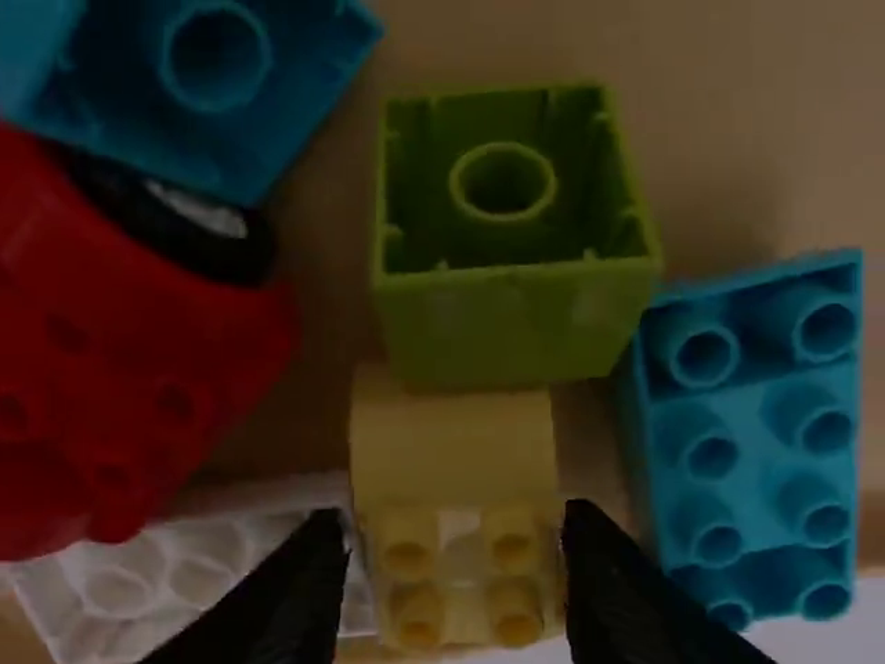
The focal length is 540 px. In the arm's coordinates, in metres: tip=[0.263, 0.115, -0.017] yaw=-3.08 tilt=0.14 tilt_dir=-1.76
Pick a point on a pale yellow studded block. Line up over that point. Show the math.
Pale yellow studded block: pixel (462, 554)
Going straight down, the gripper lands at: (457, 533)
Offset right in the picture: about 0.001 m
Offset up in the picture: about 0.002 m
Picture right, in the arm's axes = (cos(yaw), sin(yaw)) = (cos(-3.08), sin(-3.08)) = (-0.998, -0.062)
Picture up, in the arm's axes = (-sin(yaw), cos(yaw)) = (0.062, -0.998)
Move = offset right * picture right + offset up * picture up = 0.001 * (-0.998, -0.062) + 0.002 * (0.062, -0.998) = (-0.001, -0.002) m
New position = tip + move = (0.263, 0.115) + (-0.001, -0.002) = (0.262, 0.113) m
Distance to move = sqrt((-0.001)^2 + (-0.002)^2) = 0.002 m
Lined up already (within 0.02 m)? 0.002 < 0.02, so yes
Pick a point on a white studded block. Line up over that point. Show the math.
White studded block: pixel (180, 567)
Going straight down, the gripper lands at: (457, 533)
Offset right in the picture: about -0.050 m
Offset up in the picture: about -0.007 m
Picture right, in the arm's axes = (cos(yaw), sin(yaw)) = (cos(-3.08), sin(-3.08)) = (-0.998, -0.062)
Picture up, in the arm's axes = (-sin(yaw), cos(yaw)) = (0.062, -0.998)
Move = offset right * picture right + offset up * picture up = -0.050 * (-0.998, -0.062) + (-0.007) * (0.062, -0.998) = (0.049, 0.010) m
New position = tip + move = (0.263, 0.115) + (0.049, 0.010) = (0.312, 0.125) m
Distance to move = sqrt(0.049^2 + 0.010^2) = 0.050 m
Lined up already (within 0.02 m)? 0.050 >= 0.02, so no
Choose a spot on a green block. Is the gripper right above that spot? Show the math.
Green block: pixel (512, 310)
Going straight down, the gripper lands at: (457, 533)
Offset right in the picture: about 0.007 m
Offset up in the picture: about 0.046 m
Picture right, in the arm's axes = (cos(yaw), sin(yaw)) = (cos(-3.08), sin(-3.08)) = (-0.998, -0.062)
Picture up, in the arm's axes = (-sin(yaw), cos(yaw)) = (0.062, -0.998)
Move = offset right * picture right + offset up * picture up = 0.007 * (-0.998, -0.062) + 0.046 * (0.062, -0.998) = (-0.004, -0.046) m
New position = tip + move = (0.263, 0.115) + (-0.004, -0.046) = (0.259, 0.069) m
Distance to move = sqrt((-0.004)^2 + (-0.046)^2) = 0.046 m
Lined up (within 0.02 m)? 0.046 >= 0.02, so no
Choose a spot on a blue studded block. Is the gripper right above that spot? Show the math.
Blue studded block: pixel (758, 450)
Going straight down, the gripper lands at: (457, 533)
Offset right in the picture: about 0.046 m
Offset up in the picture: about 0.021 m
Picture right, in the arm's axes = (cos(yaw), sin(yaw)) = (cos(-3.08), sin(-3.08)) = (-0.998, -0.062)
Picture up, in the arm's axes = (-sin(yaw), cos(yaw)) = (0.062, -0.998)
Move = offset right * picture right + offset up * picture up = 0.046 * (-0.998, -0.062) + 0.021 * (0.062, -0.998) = (-0.045, -0.024) m
New position = tip + move = (0.263, 0.115) + (-0.045, -0.024) = (0.218, 0.091) m
Distance to move = sqrt((-0.045)^2 + (-0.024)^2) = 0.051 m
Lined up (within 0.02 m)? 0.051 >= 0.02, so no
